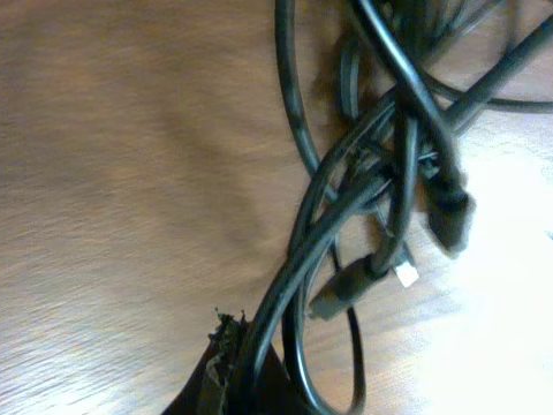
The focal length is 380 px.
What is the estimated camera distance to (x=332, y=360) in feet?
0.558

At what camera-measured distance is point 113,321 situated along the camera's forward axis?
0.144 m

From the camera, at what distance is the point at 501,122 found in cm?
15.3

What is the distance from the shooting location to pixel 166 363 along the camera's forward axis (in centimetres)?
15.4

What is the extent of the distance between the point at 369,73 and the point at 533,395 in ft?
0.619

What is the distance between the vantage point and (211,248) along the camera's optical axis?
14.3cm

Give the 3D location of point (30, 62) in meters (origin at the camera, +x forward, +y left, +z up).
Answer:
(0.113, 0.079, 0.046)

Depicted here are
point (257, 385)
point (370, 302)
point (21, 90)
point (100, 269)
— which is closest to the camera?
point (257, 385)

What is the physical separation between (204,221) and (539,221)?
145 mm

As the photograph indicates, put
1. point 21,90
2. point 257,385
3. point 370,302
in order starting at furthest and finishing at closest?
point 370,302 > point 21,90 > point 257,385

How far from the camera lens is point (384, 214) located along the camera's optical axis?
0.500 feet

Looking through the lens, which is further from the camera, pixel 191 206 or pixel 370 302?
pixel 370 302

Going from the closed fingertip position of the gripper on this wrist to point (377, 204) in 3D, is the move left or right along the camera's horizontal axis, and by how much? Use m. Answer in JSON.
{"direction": "right", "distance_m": 0.047}

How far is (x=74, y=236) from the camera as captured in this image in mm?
131

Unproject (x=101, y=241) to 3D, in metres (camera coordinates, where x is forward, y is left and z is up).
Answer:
(0.134, 0.065, -0.013)

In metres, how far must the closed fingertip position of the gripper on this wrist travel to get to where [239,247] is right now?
0.054

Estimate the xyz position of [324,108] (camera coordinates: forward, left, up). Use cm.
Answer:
(13.7, -1.7, 3.6)

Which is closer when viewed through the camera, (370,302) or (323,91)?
(323,91)

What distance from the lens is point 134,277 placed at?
0.140m

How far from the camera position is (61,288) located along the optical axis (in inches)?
5.34

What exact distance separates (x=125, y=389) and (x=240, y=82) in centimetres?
13.3

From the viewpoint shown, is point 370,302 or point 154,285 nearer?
point 154,285

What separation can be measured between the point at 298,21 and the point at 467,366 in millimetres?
174

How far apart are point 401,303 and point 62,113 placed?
0.505 ft

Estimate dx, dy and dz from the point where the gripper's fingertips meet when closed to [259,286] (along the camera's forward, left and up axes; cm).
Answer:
(5.7, -0.1, 0.2)

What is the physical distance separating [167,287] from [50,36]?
9.6cm

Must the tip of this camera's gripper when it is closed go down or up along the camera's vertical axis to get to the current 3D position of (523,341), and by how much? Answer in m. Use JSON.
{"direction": "down", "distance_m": 0.032}
